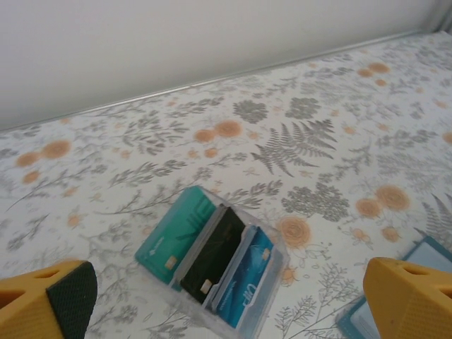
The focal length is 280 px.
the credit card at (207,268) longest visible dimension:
8.7cm.
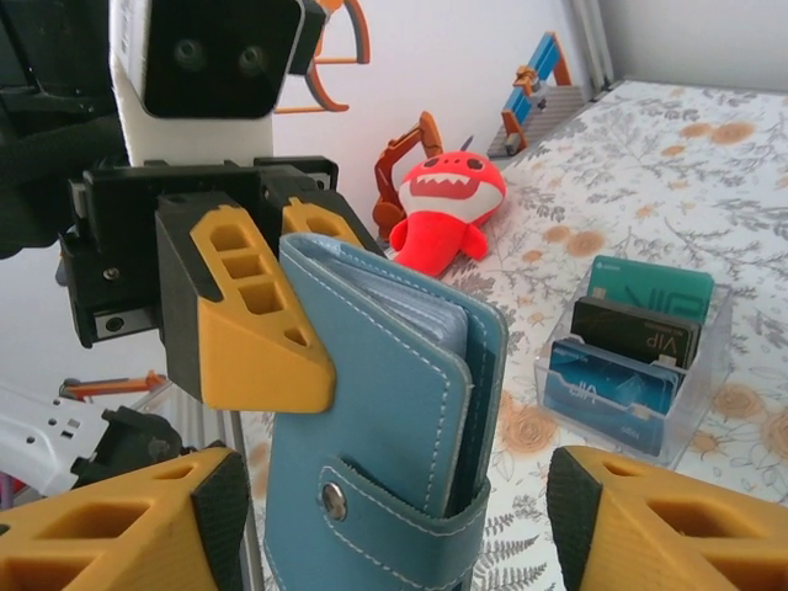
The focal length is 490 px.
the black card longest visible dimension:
8.7cm.
